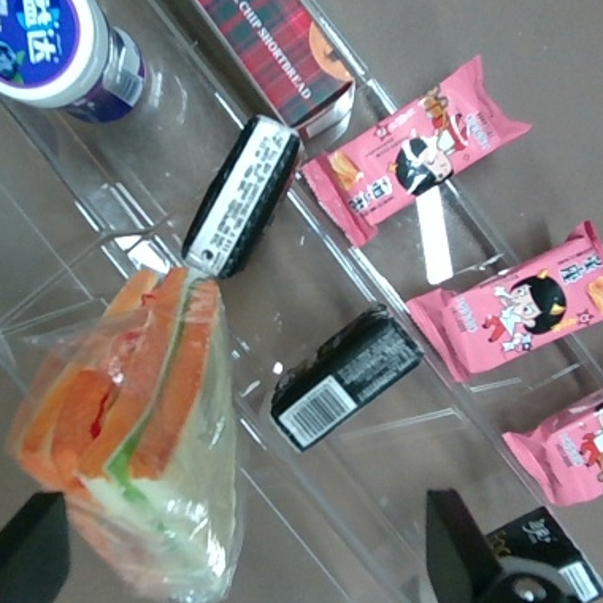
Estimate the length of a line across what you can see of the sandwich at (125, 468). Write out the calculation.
Actual size ≈ 11.2 cm
Opposite edges: (111, 304), (136, 590)
Apparent size = √((136 - 111)² + (590 - 304)²) = 287 px
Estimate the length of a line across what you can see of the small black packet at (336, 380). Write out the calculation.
Actual size ≈ 7.5 cm
Opposite edges: (276, 427), (404, 328)
Apparent size = √((404 - 276)² + (427 - 328)²) = 162 px
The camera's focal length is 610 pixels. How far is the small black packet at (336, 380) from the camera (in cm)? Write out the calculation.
Depth = focal length × actual size / apparent size = 610 × 7.5 / 162 = 28.2 cm
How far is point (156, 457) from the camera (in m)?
0.18
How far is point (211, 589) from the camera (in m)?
0.25
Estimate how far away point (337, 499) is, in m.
0.43
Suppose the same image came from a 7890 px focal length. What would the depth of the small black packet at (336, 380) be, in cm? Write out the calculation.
Depth = focal length × actual size / apparent size = 7890 × 7.5 / 162 = 365.3 cm
